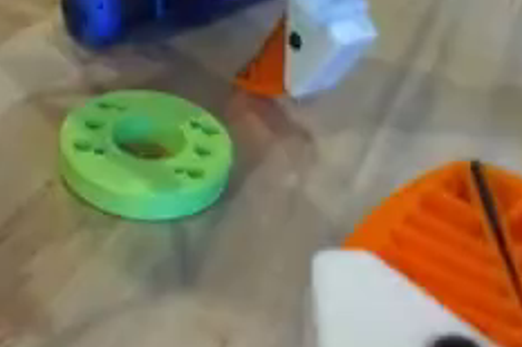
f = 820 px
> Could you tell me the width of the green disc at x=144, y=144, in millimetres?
approx. 85 millimetres
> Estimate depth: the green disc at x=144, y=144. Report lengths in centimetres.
approx. 43.5 centimetres
